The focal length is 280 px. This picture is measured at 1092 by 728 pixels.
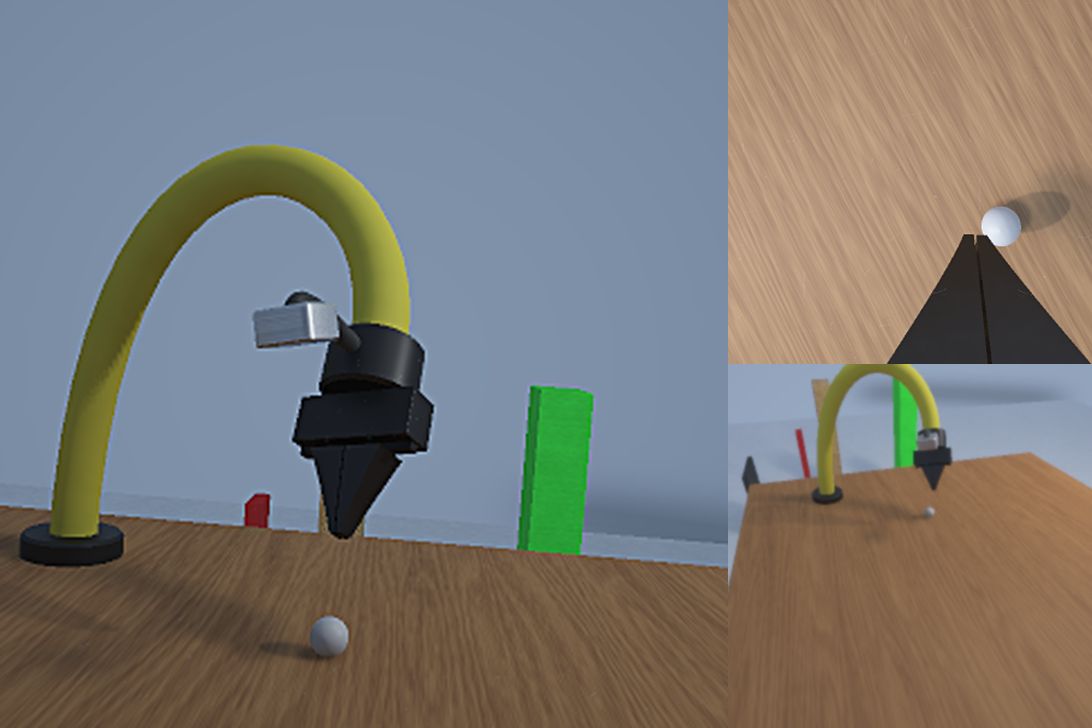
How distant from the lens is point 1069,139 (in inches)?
7.02

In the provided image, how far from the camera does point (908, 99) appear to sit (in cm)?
21.3

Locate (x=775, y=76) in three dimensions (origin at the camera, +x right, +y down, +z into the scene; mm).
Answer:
(-108, -90, 249)

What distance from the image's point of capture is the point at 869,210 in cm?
23.6

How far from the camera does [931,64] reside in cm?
20.4

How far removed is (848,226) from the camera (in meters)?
0.244

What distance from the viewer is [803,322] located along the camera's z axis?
27.0 cm

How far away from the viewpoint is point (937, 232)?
219 mm

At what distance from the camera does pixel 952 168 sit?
0.685 feet

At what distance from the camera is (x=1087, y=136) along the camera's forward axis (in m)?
0.174
